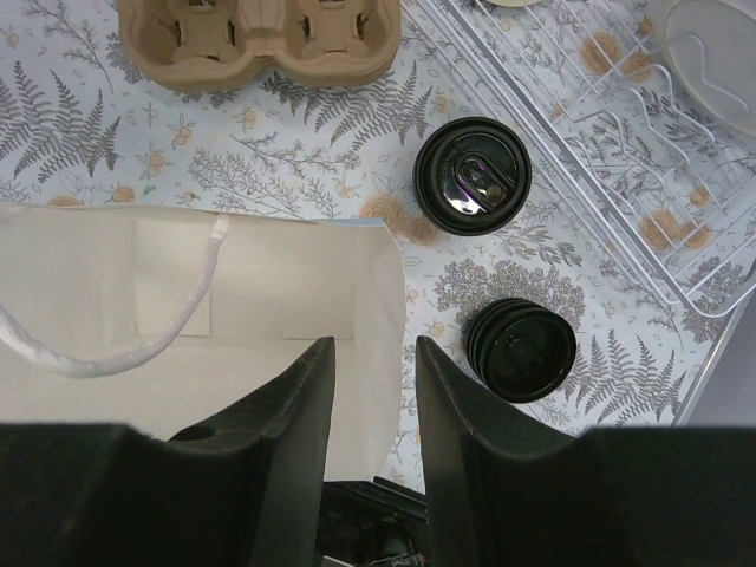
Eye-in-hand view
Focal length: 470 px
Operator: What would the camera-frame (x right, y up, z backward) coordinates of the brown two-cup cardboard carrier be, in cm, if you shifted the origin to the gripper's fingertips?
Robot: (-16.0, 22.9, -24.5)
